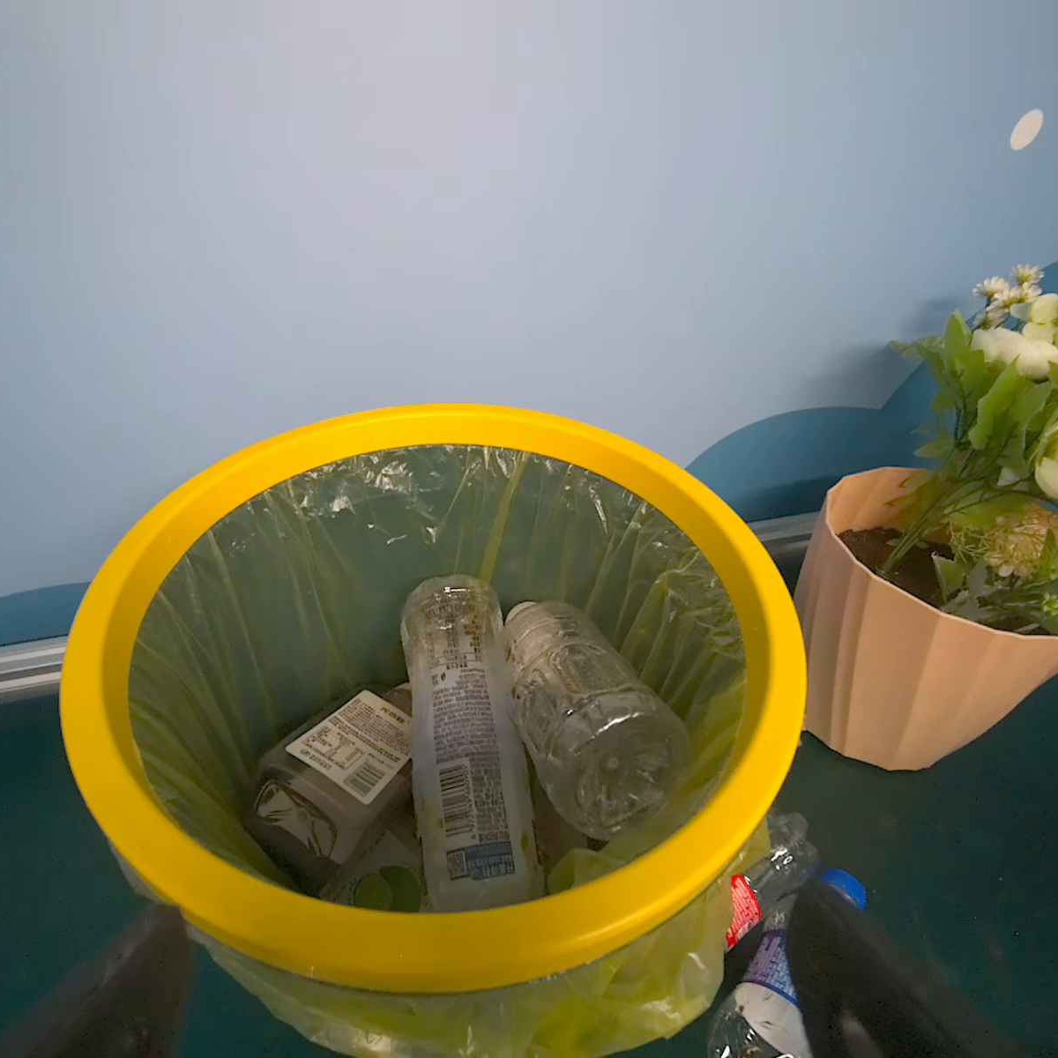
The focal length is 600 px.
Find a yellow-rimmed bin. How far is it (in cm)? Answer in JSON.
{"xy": [239, 611], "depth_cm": 29.1}
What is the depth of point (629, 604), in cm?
31.1
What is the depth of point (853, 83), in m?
0.399
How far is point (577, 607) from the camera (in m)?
0.326
